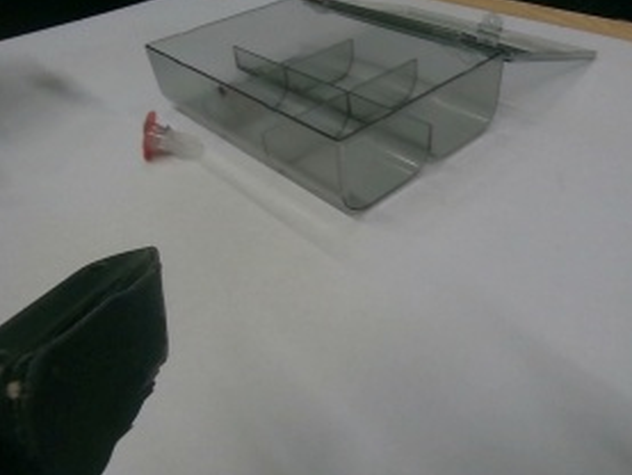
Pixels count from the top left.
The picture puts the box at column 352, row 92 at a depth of 11.3 inches.
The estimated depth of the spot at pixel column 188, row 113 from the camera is 12.9 inches.
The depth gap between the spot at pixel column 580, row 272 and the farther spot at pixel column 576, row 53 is 5.6 inches.
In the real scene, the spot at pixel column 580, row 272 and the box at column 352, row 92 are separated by 6.4 inches, point to point.
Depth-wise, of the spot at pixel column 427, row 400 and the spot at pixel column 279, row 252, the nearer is the spot at pixel column 427, row 400.
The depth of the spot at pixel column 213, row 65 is 13.9 inches.
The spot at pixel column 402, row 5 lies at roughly 18.0 inches from the camera.
